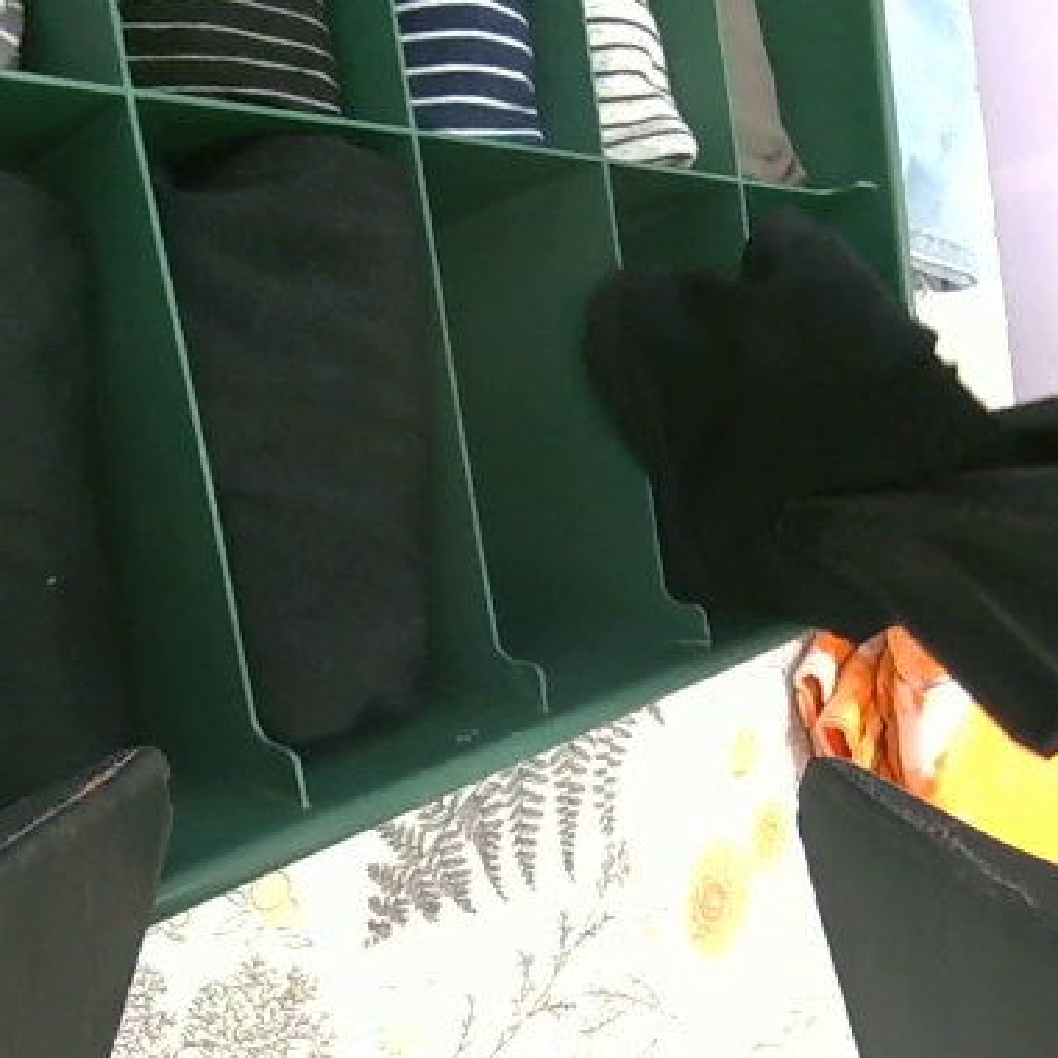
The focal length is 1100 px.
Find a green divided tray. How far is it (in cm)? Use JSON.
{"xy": [558, 625], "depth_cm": 26.2}
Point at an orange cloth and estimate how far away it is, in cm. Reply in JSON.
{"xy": [881, 705], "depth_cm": 43.2}
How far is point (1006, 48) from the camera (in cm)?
61.2
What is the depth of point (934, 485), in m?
0.225
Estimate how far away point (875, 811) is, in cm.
12.3
